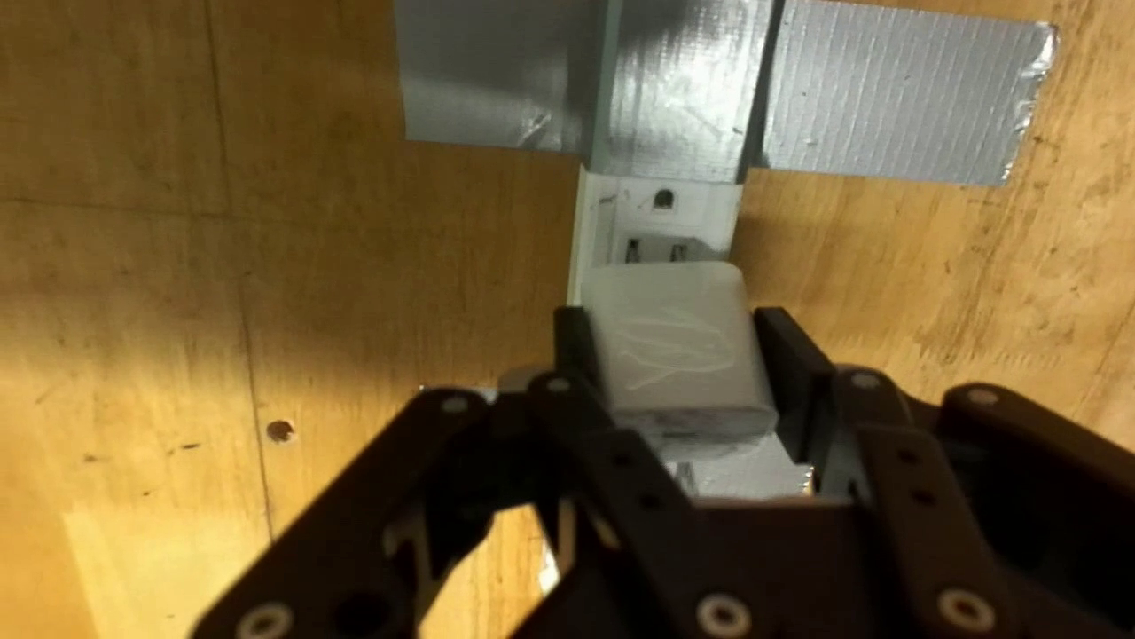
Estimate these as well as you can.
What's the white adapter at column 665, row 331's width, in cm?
Around 3.9 cm
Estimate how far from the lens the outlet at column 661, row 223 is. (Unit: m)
Around 0.180 m
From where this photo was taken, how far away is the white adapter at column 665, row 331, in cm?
Around 15.9 cm
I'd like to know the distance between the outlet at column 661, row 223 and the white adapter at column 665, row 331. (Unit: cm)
Around 3.7 cm
